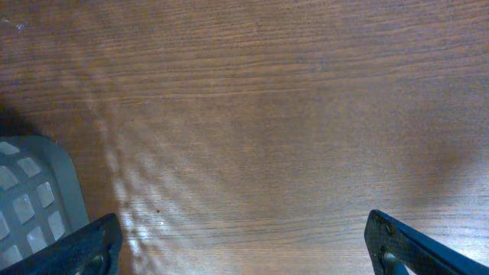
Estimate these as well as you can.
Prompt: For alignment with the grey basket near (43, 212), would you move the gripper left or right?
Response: left

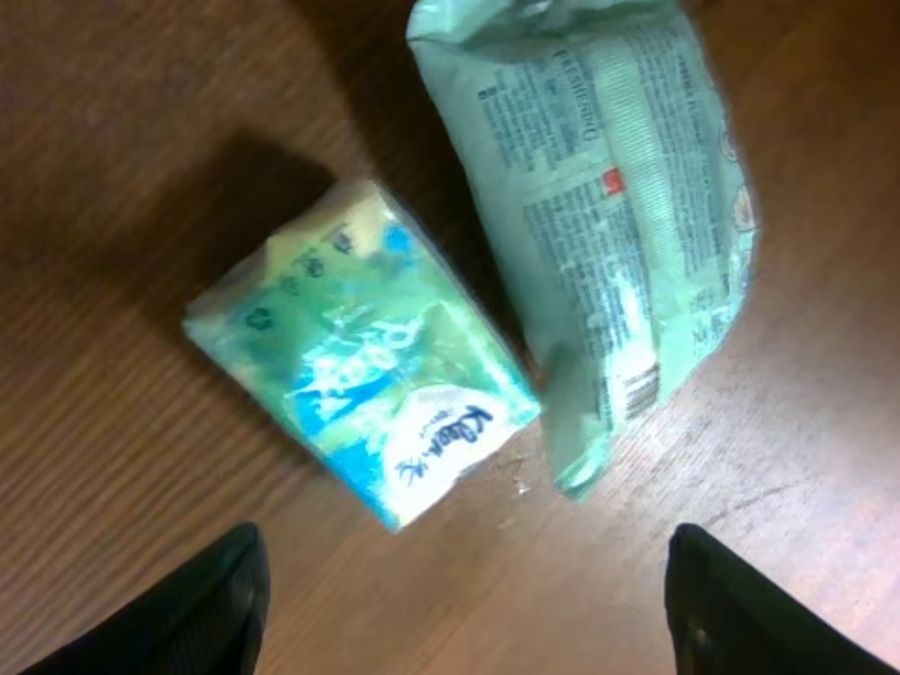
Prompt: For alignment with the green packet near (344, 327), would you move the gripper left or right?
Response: left

